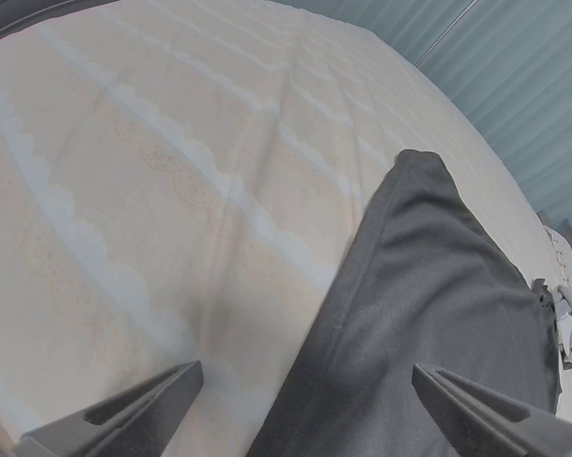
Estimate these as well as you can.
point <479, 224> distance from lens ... 24.9 cm.
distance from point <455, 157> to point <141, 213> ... 48.2 cm.
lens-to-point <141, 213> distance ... 10.3 cm.
